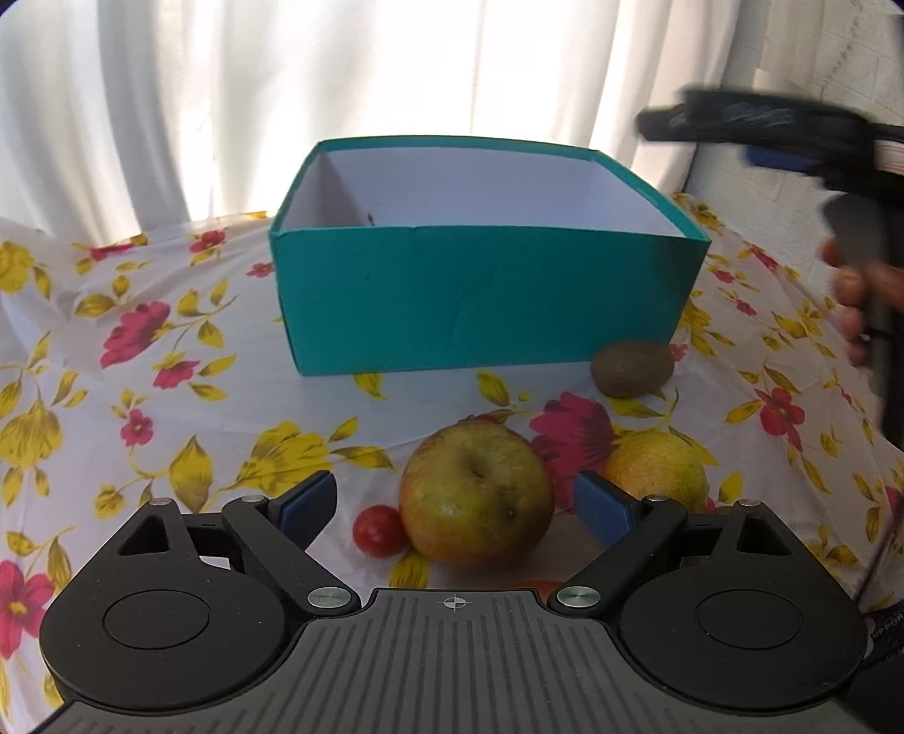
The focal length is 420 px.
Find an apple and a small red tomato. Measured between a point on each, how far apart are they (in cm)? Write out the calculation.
Apple: pixel (476, 494), depth ≈ 16.4 cm
Small red tomato: pixel (380, 531), depth ≈ 18.9 cm
Offset in the image plane ≈ 5.1 cm
Depth offset = 18.9 - 16.4 = 2.5 cm
Total distance = sqrt(offset in the image plane^2 + depth offset^2) = sqrt(5.1^2 + 2.5^2) = 5.7 cm
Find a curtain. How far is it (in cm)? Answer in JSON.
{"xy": [396, 74], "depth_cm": 38.1}
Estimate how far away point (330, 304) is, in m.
0.238
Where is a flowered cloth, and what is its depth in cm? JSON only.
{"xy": [170, 396], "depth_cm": 25.5}
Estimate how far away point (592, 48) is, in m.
0.392
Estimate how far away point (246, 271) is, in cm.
36.7
